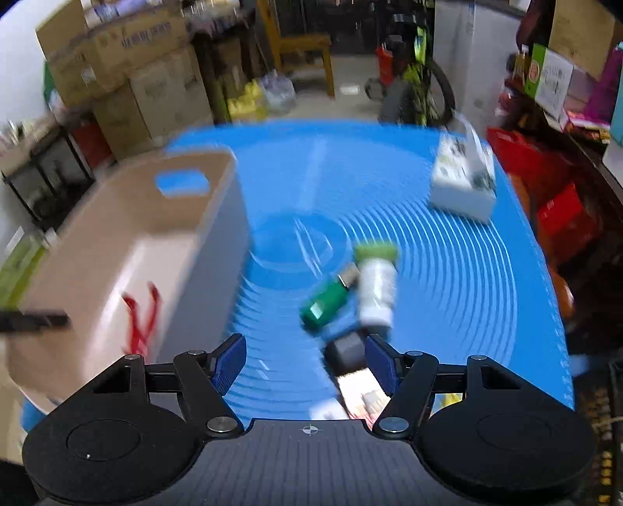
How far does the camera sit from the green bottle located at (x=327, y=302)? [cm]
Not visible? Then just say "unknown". 27.2
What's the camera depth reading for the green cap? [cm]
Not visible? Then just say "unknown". 28.3
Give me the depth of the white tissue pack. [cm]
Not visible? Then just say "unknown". 32.0
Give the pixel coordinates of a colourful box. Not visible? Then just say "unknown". (x=362, y=393)
